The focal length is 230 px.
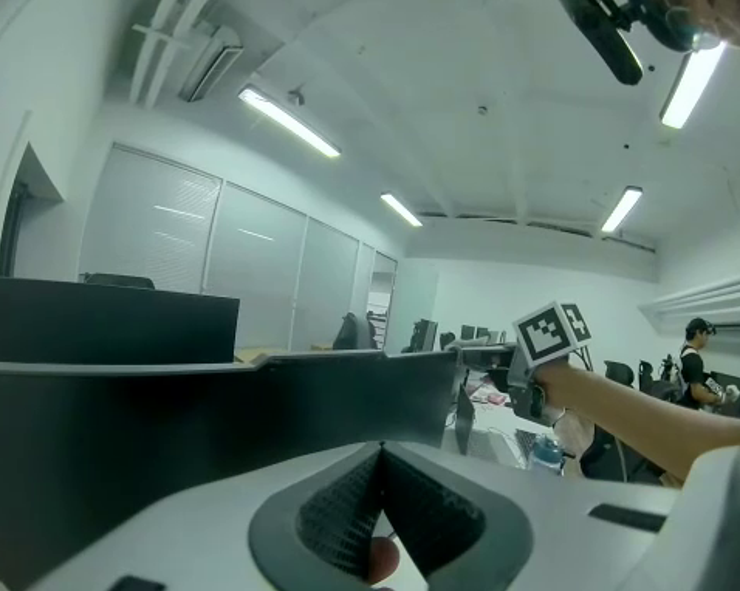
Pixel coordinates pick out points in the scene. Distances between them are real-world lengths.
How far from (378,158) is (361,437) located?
416.2 centimetres

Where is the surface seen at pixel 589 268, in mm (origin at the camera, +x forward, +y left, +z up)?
(3433, -4058, 648)

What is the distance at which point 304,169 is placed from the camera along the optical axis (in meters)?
3.044

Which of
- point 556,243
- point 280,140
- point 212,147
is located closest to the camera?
point 212,147

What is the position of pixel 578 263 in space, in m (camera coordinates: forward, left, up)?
(3.542, -3.871, 0.724)

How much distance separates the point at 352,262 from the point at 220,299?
12.000ft

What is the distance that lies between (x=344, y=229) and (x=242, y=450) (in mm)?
3843

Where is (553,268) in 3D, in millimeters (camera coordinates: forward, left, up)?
(3760, -3430, 610)

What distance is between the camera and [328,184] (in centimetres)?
342.7

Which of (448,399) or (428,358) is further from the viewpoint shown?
(448,399)

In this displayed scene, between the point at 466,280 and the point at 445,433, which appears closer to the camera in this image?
the point at 445,433

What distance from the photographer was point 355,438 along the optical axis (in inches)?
7.54

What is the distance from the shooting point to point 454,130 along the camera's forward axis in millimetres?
2642

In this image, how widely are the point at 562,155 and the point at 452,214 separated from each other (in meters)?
2.569

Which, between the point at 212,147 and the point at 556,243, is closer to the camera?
the point at 212,147

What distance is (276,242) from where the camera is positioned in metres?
2.838

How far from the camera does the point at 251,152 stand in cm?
241.7

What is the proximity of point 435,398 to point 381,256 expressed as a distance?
178.03 inches

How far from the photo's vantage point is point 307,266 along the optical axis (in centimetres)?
326.0

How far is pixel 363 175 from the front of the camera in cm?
398.8

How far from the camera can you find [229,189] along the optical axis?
2290 millimetres

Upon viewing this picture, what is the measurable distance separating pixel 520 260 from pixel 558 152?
219.3 centimetres

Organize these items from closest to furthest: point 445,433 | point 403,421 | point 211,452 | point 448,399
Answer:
1. point 211,452
2. point 403,421
3. point 448,399
4. point 445,433
